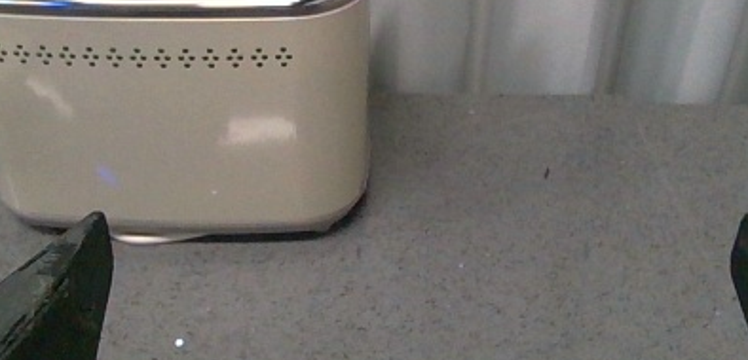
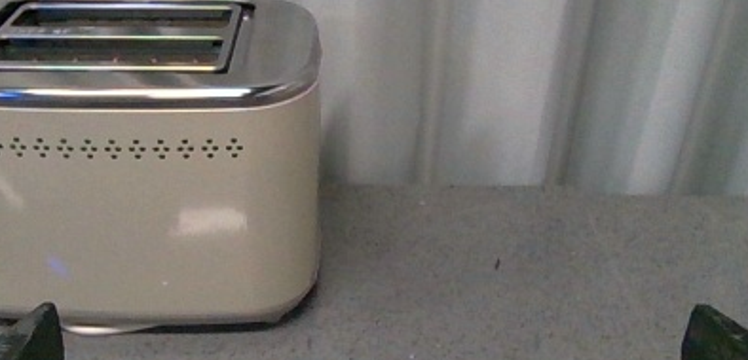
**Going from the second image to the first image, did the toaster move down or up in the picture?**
Up.

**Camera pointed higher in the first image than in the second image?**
No.

